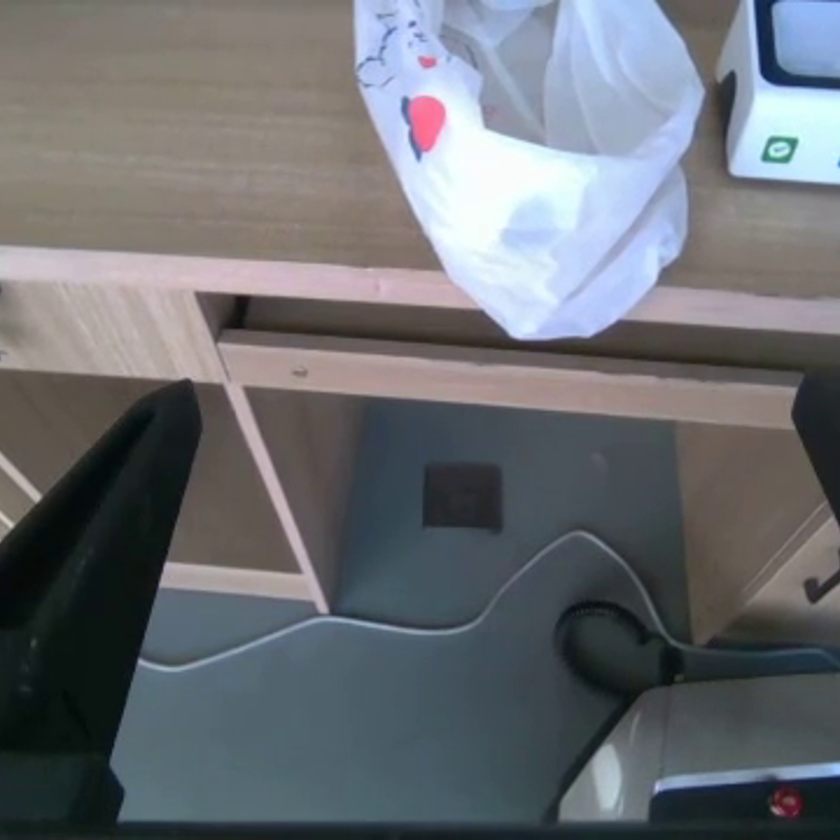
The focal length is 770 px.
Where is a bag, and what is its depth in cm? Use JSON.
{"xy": [533, 94], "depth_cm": 49.0}
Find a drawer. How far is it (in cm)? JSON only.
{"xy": [66, 327], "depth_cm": 54.9}
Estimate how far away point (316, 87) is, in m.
0.55
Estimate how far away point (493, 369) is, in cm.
55.0
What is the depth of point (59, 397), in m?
0.86
